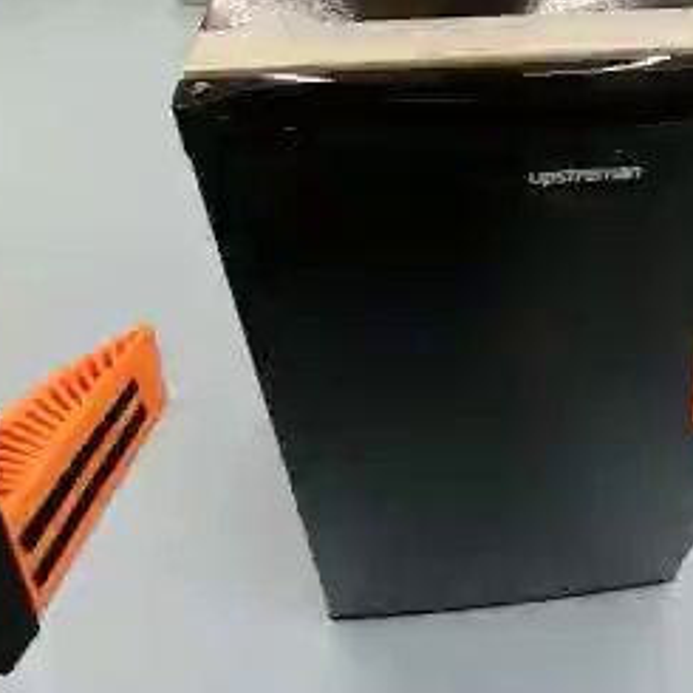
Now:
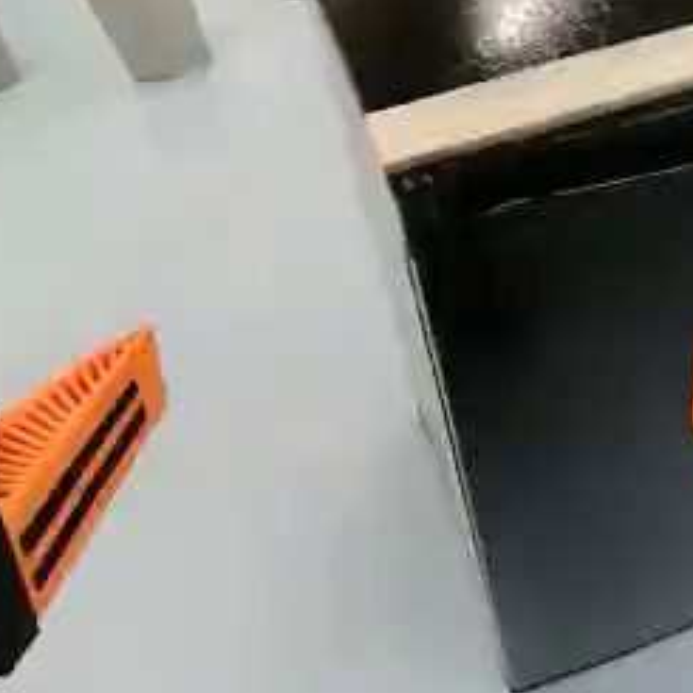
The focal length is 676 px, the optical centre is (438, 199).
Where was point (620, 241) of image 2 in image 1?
[387, 187]
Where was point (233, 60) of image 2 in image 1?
hidden
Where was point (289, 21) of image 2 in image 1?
out of view
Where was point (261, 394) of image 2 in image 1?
[199, 307]
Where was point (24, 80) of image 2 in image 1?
out of view
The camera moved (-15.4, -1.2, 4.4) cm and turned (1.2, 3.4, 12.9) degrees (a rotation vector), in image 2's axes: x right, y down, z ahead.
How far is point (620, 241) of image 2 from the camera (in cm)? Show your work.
Match in image 1: (387, 187)
Lens distortion: small
With the camera's turn undone = (387, 187) rotated by (-1.2, -3.4, -12.9) degrees = (347, 217)
Disparity in x = 347 - 620 = -273 px
Pixels from centre = 347 - 438 = -91 px
Depth = (focal length * move right - pixels from centre * move ahead) / disparity = (676 * (-15.4) - (-91) * 4.4) / (-273) = (-10410.4 - (-400.4)) / (-273) = -10010 / (-273) = 36.7 cm
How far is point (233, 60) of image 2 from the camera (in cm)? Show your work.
Match in image 1: hidden, so can't triangulate
Estimated depth ~ 224.3 cm
